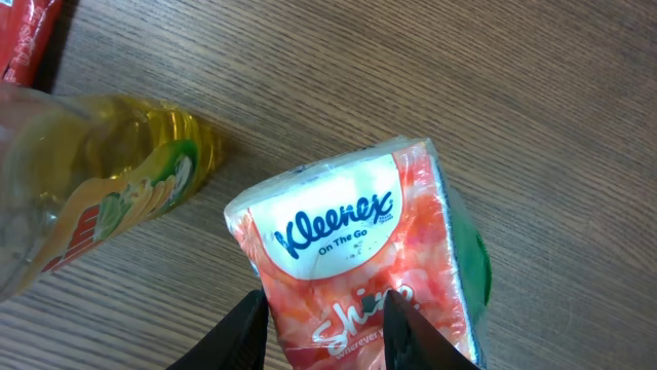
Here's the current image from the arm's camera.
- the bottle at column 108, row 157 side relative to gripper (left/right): left
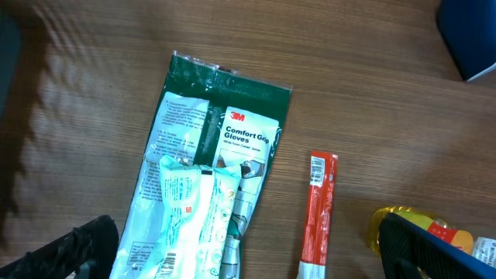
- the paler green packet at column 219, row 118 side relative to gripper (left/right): left
